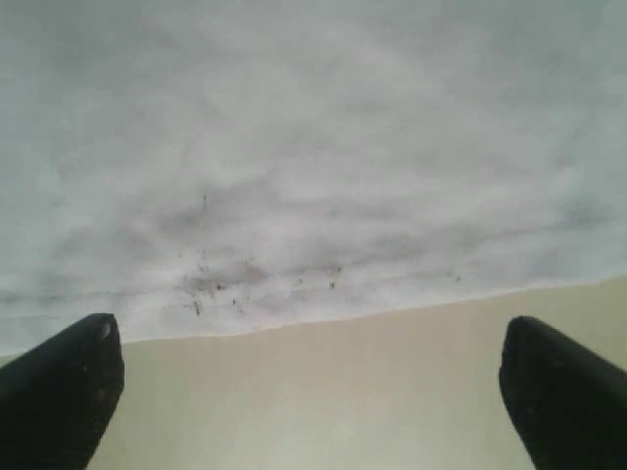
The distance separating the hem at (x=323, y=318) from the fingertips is five centimetres.
